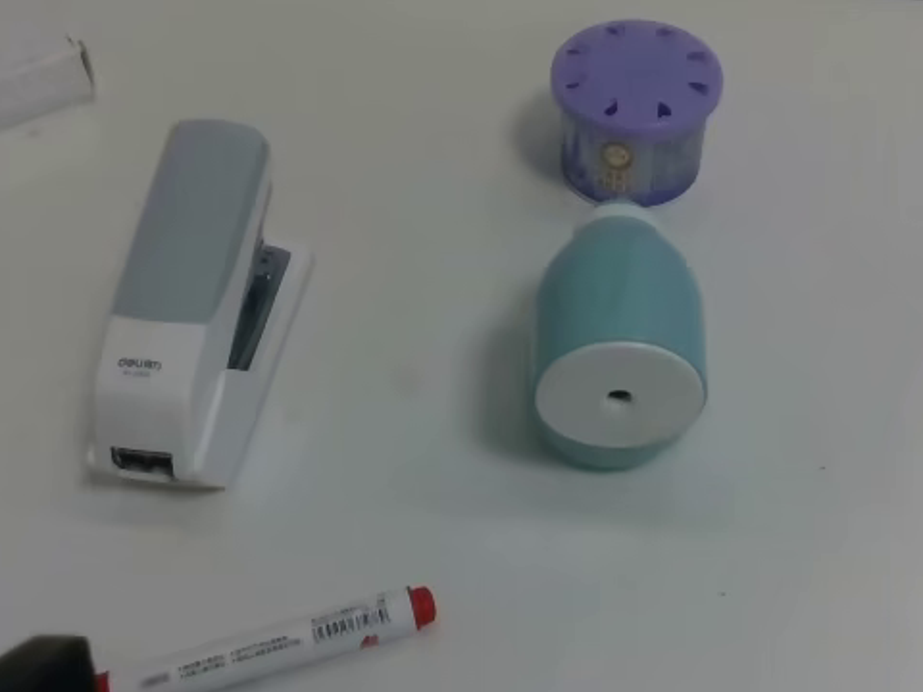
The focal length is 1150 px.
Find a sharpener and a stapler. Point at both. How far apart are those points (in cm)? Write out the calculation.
Sharpener: at (620, 345), depth ~ 38.2 cm
Stapler: at (193, 300), depth ~ 41.9 cm
Difference across the image ~ 15.3 cm
Depth difference = 41.9 - 38.2 = 3.7 cm
Distance = sqrt(difference across the image**2 + depth difference**2) = sqrt(15.3**2 + 3.7**2) = 15.7 cm
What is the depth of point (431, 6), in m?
0.640
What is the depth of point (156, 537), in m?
0.435
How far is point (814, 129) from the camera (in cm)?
58.4
